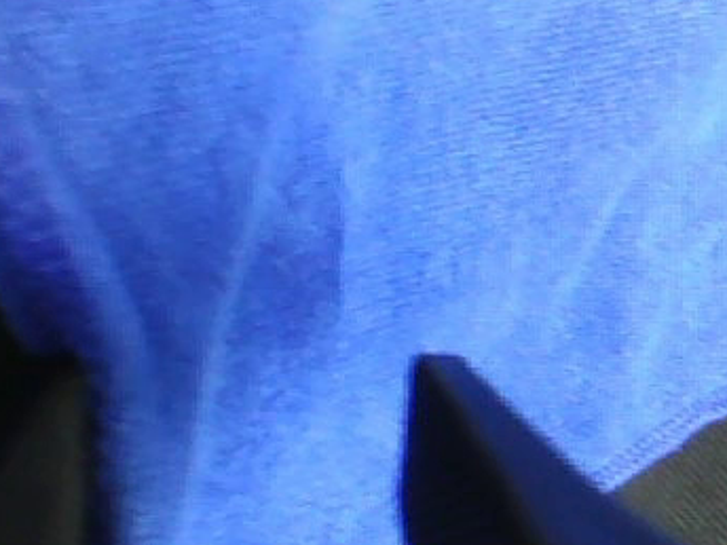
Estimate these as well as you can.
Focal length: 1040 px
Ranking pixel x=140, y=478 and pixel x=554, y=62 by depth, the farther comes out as pixel x=554, y=62.
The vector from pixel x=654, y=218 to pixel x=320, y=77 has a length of 8.5cm.
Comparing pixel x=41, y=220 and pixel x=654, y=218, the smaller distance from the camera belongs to pixel x=41, y=220.
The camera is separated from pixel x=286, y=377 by 13.8cm.
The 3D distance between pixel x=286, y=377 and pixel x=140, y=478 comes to 2.3cm.
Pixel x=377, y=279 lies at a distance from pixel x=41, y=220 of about 5.3cm.
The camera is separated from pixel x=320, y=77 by 12.7cm.
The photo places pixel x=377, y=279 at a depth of 14.5cm.
